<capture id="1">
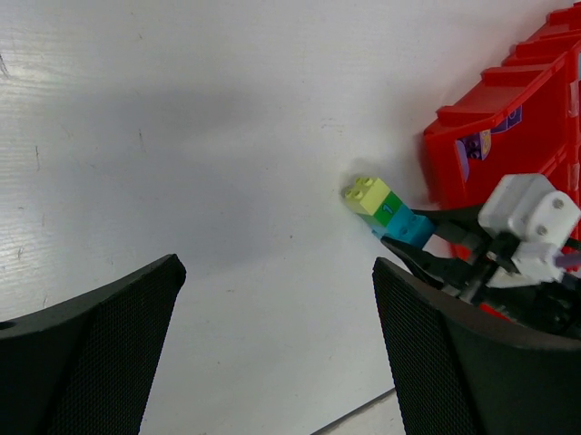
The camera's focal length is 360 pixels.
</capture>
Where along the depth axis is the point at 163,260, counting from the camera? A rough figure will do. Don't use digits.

fourteen centimetres

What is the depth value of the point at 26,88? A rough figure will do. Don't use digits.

twenty-two centimetres

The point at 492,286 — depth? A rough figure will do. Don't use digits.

twenty-eight centimetres

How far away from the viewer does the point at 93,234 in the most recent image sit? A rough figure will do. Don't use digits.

twenty-six centimetres

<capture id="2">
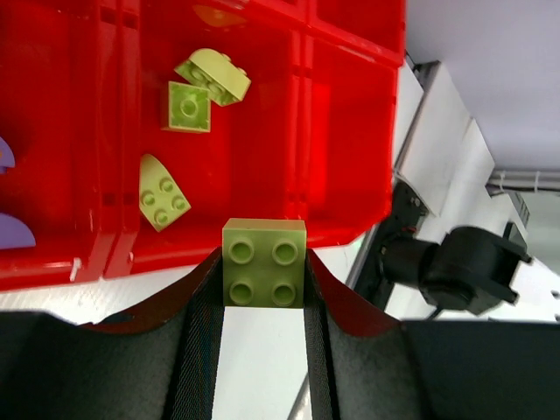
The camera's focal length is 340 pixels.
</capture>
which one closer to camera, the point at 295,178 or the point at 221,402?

the point at 295,178

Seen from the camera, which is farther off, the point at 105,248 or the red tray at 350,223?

the red tray at 350,223

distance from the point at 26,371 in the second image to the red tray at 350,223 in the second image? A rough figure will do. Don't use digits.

thirty-three centimetres

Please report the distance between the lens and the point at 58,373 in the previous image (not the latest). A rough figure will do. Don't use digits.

seven centimetres

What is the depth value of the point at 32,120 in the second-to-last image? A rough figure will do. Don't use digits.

twenty-two centimetres

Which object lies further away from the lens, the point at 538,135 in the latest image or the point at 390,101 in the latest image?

the point at 538,135 in the latest image

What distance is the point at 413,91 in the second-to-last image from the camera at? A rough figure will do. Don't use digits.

thirty-eight centimetres

